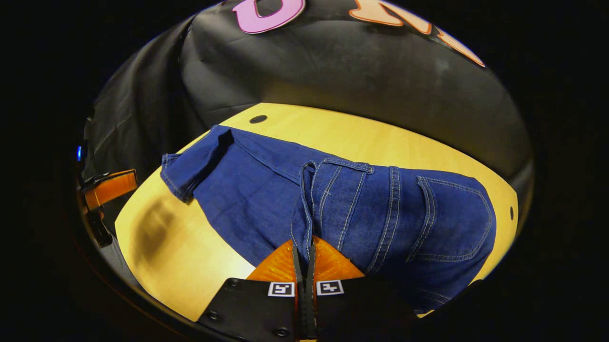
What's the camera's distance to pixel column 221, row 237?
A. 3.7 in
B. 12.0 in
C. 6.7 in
C
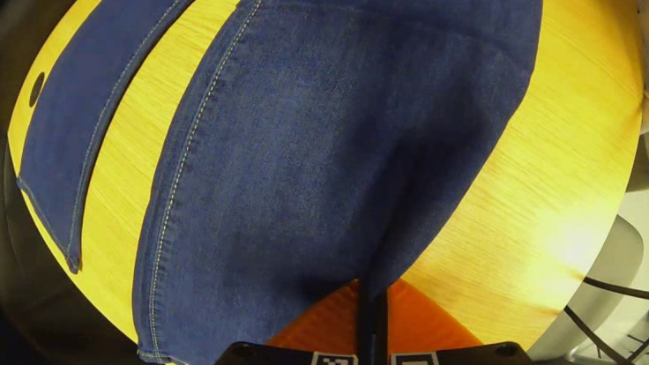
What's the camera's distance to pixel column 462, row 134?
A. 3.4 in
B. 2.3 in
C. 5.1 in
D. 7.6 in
C
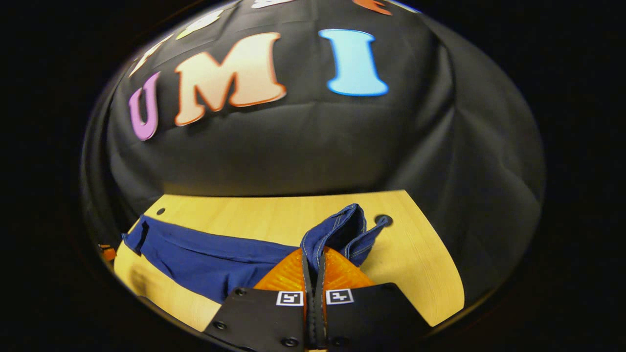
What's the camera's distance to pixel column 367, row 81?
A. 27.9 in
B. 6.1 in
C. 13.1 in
C
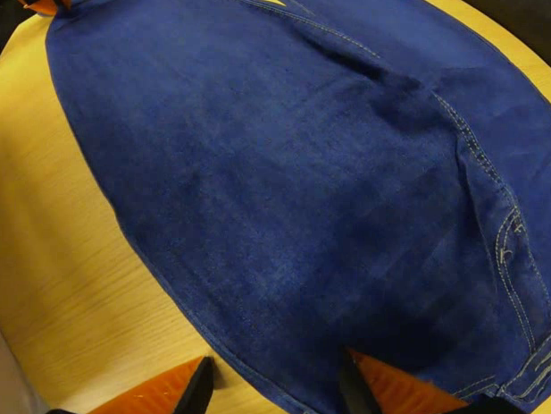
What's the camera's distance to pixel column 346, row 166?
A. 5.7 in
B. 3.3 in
A
